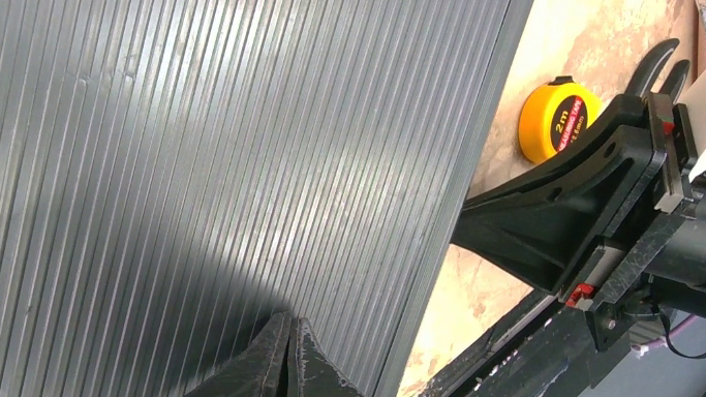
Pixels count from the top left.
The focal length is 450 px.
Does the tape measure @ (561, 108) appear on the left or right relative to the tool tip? right
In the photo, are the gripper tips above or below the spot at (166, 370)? above
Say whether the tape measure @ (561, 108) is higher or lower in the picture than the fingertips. higher
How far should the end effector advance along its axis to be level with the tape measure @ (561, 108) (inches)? ~7.6 inches
